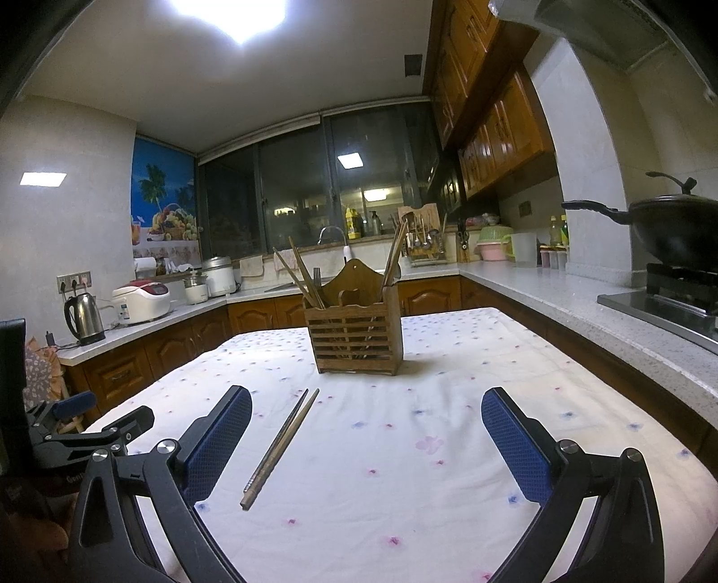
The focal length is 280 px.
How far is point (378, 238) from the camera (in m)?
1.918
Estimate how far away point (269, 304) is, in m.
1.557
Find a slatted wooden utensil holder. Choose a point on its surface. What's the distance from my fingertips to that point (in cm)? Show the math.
Where the fingertips would meet: at (366, 384), depth ≈ 12.9 cm
Slatted wooden utensil holder: at (357, 337), depth ≈ 42.7 cm
Forward = object depth - fingertip depth = 42.7 - 12.9 = 29.8 cm
Right of the fingertips ≈ -1.1 cm
Down from the fingertips ≈ 0.8 cm
Distance = √(forward² + right² + down²) = √(29.8² + (-1.1)² + 0.8²) = 29.8 cm
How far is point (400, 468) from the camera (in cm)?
21.8
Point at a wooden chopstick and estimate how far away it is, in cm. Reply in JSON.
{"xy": [275, 456], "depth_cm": 25.0}
